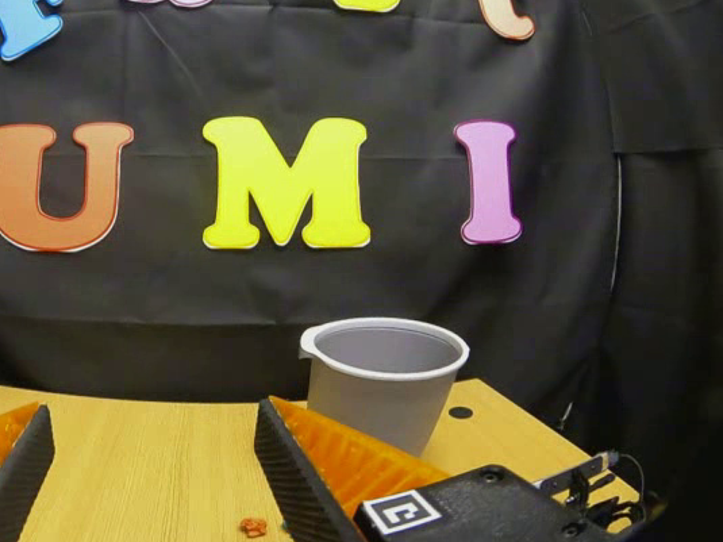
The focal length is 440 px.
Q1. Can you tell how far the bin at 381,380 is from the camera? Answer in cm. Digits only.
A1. 45.6

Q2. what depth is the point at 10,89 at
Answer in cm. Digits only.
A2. 58.2

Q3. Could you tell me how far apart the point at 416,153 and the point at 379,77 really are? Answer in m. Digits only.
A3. 0.204

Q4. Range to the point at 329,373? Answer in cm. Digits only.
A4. 49.1

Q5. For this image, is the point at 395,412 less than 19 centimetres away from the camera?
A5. Nope.

